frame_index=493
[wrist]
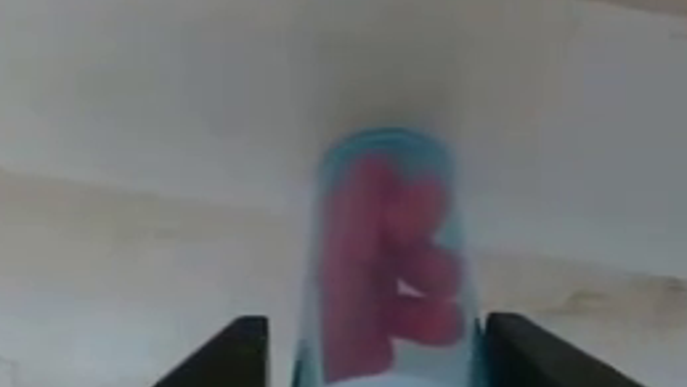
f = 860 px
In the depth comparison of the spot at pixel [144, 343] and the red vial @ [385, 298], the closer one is the red vial @ [385, 298].
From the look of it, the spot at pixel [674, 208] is 13.5 centimeters from the camera.
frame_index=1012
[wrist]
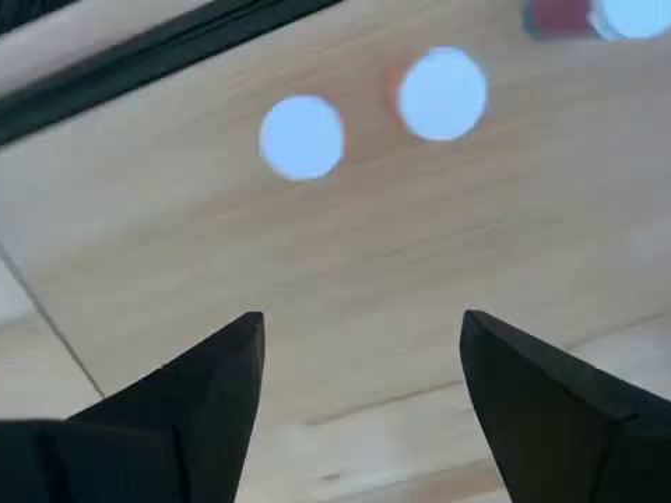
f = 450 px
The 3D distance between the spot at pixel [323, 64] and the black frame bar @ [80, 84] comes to 11.0 centimeters.
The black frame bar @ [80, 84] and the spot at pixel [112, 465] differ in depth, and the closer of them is the spot at pixel [112, 465].
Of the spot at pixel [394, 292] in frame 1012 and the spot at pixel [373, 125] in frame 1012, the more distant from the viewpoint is the spot at pixel [394, 292] in frame 1012.
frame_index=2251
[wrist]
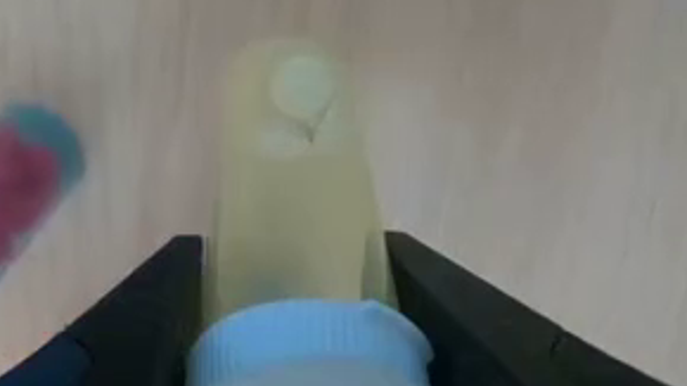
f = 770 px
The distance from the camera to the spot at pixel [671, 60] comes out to 13.6 centimeters.
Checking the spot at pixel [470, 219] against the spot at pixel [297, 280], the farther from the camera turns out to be the spot at pixel [470, 219].
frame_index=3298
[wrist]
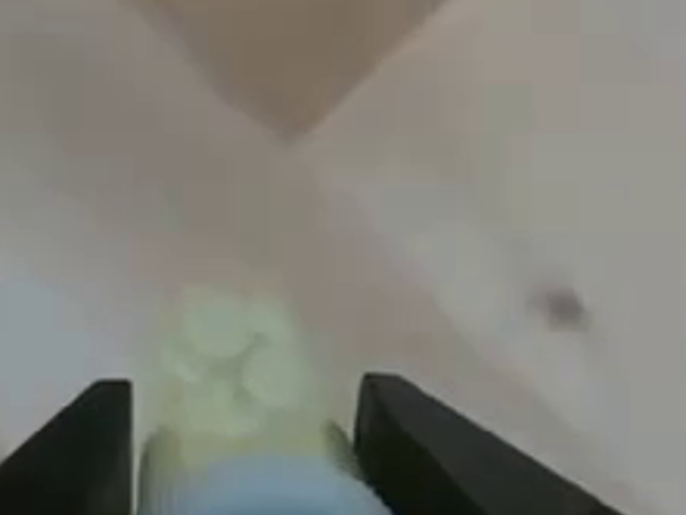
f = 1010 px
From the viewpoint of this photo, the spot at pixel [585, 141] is 15.6 centimeters away.
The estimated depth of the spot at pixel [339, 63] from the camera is 15.0 centimeters.
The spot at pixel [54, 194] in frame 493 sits 13.6 centimeters from the camera.
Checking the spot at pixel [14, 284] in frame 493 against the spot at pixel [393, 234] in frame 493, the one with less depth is the spot at pixel [393, 234] in frame 493.
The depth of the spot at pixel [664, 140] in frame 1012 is 20.9 centimeters.
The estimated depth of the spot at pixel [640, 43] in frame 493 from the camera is 12.0 centimeters.
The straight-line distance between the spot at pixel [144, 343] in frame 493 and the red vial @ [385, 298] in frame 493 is 6.9 centimeters.
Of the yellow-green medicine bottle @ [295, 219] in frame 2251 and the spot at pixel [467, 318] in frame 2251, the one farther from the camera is the yellow-green medicine bottle @ [295, 219] in frame 2251.
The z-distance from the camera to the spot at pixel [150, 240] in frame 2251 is 16.2 centimeters.
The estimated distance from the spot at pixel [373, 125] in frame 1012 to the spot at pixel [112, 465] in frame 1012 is 17.7 centimeters.
